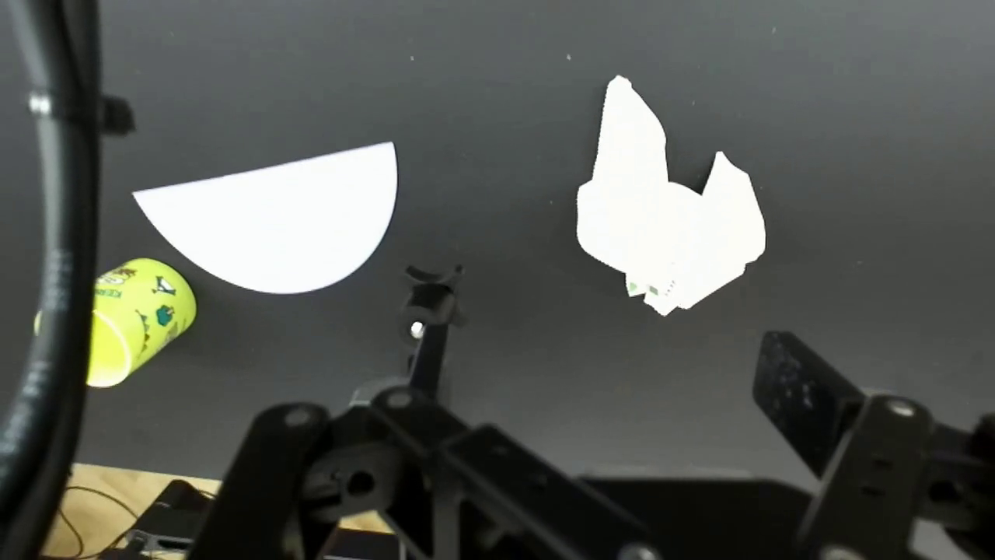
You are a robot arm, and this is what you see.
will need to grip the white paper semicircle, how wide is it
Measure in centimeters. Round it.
12 centimetres.
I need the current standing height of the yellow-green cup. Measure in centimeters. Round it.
9 centimetres.
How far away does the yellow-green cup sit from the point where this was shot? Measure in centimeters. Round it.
51 centimetres.
